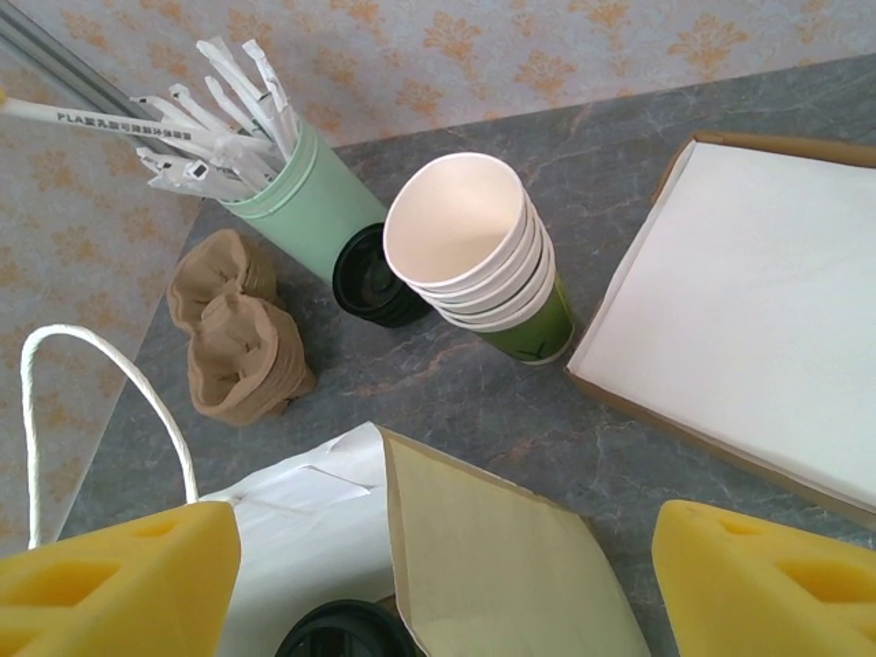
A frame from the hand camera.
Input: Left of the end effector or right of it, where's the coffee at (342, 635)? Tell me briefly.
Output: Left, judging by the image.
Input: Seen from my wrist camera, is the coffee at (342, 635) above or below my line, and how far (cm)? A rough figure will do. Tell me briefly.
Output: The coffee at (342, 635) is 20cm down.
Input: In gripper-forward terms, how far away is the coffee at (342, 635) from the tips (cm)? A rough figure will do. Tell me briefly.
Output: About 11cm along the axis.
